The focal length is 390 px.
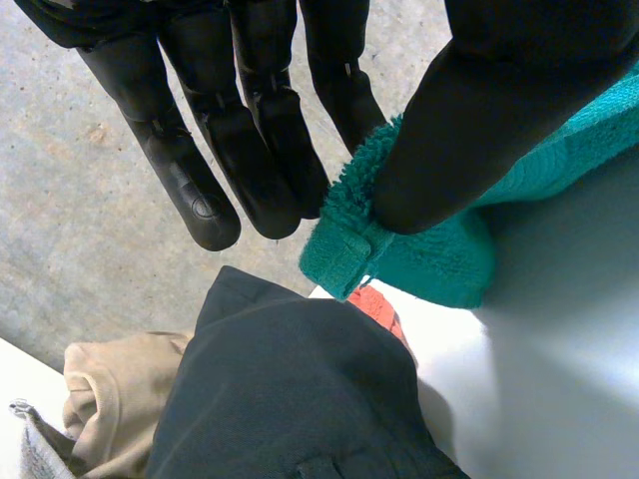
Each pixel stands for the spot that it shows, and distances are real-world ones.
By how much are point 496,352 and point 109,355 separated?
11.15 inches

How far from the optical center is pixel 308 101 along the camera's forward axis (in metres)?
0.637

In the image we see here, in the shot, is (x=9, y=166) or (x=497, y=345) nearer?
(x=497, y=345)

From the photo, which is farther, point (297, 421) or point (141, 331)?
point (141, 331)

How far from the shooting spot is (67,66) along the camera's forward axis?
0.554 metres

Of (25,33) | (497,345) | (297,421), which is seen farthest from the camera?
(25,33)

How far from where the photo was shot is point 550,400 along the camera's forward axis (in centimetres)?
19.8

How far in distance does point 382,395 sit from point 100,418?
19.1 cm

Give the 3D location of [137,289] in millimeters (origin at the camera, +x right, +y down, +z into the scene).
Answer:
(-285, 73, 607)

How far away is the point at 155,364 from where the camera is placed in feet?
1.025

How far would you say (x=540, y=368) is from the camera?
0.214m

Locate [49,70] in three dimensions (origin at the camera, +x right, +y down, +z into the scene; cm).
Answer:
(-38.3, -24.5, 55.0)

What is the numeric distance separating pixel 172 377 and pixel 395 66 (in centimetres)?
59.5

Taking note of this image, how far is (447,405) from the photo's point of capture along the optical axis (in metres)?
0.249

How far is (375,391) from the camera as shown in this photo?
0.589 feet

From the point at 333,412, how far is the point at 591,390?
126 mm

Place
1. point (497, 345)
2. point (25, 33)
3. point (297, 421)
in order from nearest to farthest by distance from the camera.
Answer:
point (297, 421), point (497, 345), point (25, 33)

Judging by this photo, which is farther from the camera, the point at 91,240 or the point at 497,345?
the point at 91,240

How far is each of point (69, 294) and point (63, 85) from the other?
30.6 cm

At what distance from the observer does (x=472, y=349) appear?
0.264 metres

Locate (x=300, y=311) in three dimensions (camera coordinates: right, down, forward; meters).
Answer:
(-0.011, 0.038, 0.214)

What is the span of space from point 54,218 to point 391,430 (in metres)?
0.594

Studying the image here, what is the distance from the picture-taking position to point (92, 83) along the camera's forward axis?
1.852 feet
